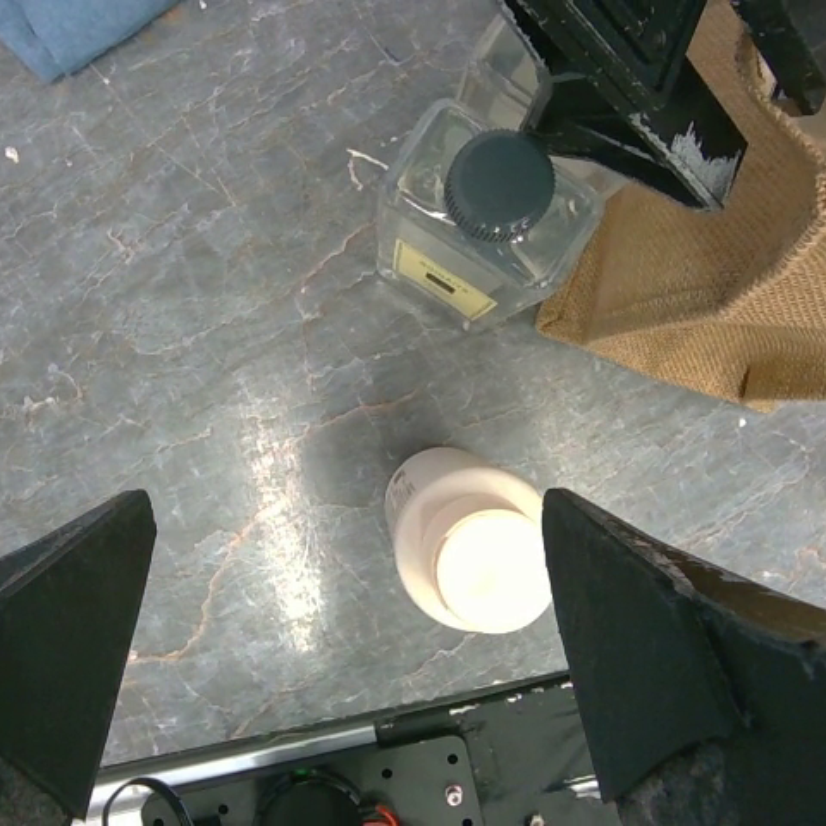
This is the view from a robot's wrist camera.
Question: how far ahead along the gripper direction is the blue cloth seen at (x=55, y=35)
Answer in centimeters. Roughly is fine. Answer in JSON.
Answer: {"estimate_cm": 32}

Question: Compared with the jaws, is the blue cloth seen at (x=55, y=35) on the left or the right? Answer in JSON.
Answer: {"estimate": "left"}

